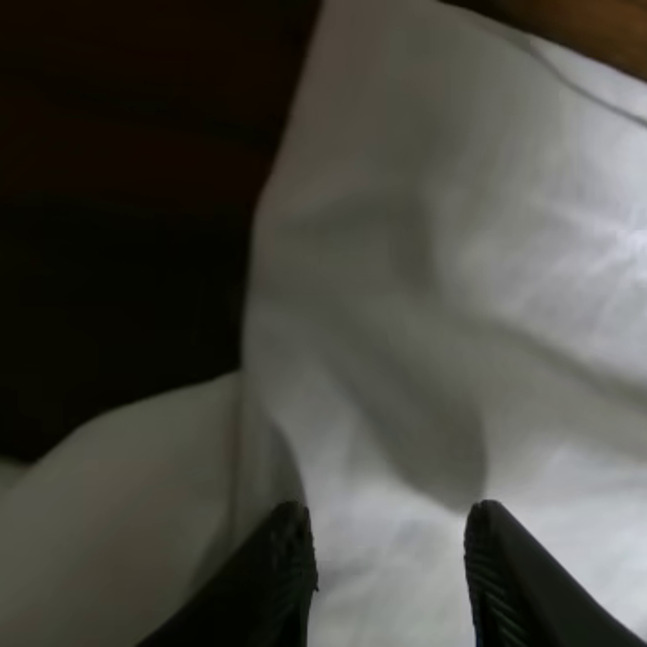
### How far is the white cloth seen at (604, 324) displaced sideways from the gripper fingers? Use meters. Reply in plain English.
From here, 0.042 m to the right.

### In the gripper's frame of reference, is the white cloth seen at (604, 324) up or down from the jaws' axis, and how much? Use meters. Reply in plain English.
Moving 0.023 m up aligns it.

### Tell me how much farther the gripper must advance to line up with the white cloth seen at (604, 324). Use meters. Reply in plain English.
0.030 m in the pointing direction.

